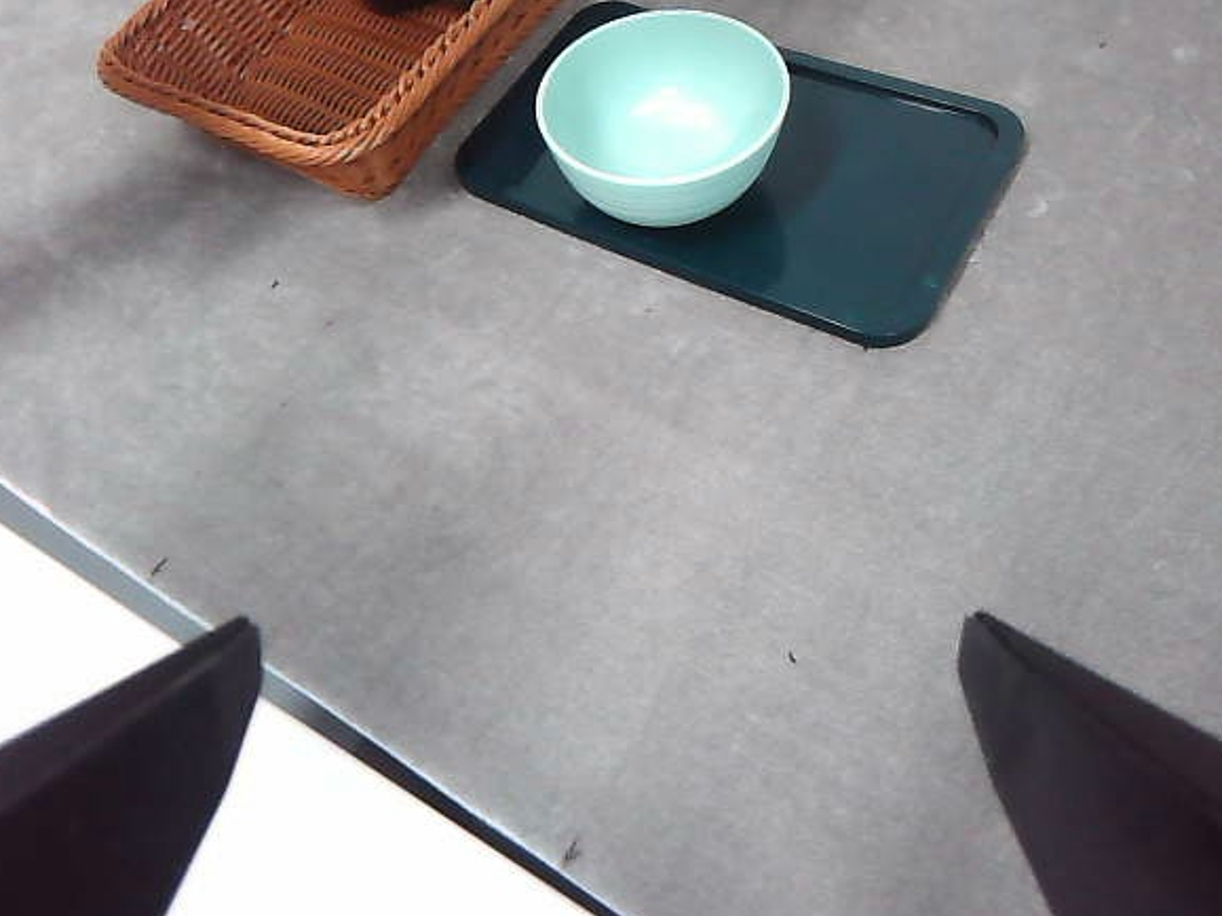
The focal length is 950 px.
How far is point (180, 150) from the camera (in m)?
0.558
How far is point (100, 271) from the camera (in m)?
0.516
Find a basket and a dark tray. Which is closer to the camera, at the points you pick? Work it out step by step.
Basket: at (262, 49), depth: about 58.1 cm
Dark tray: at (853, 231), depth: about 46.6 cm
Depths: 46.6 < 58.1
Closer: dark tray
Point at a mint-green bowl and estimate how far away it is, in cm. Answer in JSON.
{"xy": [661, 108], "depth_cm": 50.3}
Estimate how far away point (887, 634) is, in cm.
36.6
